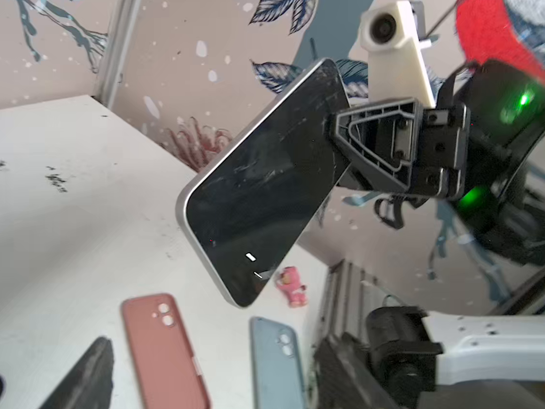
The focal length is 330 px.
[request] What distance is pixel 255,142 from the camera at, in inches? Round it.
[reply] 7 inches
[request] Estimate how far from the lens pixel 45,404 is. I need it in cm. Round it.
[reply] 7 centimeters
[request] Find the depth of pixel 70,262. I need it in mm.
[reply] 420 millimeters
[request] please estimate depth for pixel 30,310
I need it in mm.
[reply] 352 millimeters
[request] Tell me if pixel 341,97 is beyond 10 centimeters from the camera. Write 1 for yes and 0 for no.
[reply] 1
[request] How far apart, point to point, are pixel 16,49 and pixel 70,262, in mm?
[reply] 426 millimeters
